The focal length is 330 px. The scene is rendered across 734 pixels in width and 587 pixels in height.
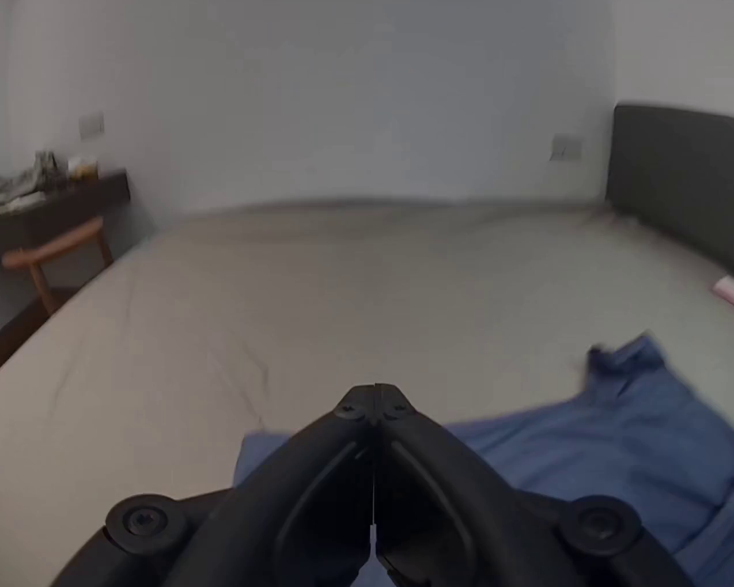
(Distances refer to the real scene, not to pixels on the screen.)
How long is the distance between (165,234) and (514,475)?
1266 millimetres

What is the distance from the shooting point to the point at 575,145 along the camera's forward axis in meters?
1.172

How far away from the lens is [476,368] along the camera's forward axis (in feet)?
1.626

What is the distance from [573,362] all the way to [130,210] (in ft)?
5.657

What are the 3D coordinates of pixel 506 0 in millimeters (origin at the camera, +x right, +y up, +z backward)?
(567, 1154, -863)

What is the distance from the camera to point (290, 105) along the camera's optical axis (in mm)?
1082

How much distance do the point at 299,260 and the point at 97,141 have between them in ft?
4.073

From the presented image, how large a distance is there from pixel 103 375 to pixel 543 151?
5.337 ft

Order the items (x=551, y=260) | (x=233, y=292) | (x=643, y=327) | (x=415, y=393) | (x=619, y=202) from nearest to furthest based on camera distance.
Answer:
(x=415, y=393)
(x=643, y=327)
(x=233, y=292)
(x=551, y=260)
(x=619, y=202)

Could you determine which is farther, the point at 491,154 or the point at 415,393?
the point at 491,154

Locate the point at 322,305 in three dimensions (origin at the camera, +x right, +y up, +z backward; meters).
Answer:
(-0.090, -0.026, -0.669)

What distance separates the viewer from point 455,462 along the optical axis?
2.79 inches

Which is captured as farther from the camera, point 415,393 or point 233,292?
point 233,292

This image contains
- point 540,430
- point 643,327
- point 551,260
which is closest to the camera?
point 540,430

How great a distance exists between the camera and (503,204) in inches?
49.57

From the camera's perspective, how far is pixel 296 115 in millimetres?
1104

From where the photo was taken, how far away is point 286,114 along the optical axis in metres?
1.098

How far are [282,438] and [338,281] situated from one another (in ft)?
1.387

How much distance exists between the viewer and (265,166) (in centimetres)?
119.8

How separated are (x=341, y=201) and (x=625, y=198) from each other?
1.272 meters

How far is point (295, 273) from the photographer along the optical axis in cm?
79.0

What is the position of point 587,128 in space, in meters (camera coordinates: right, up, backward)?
(1.015, 0.717, -1.130)
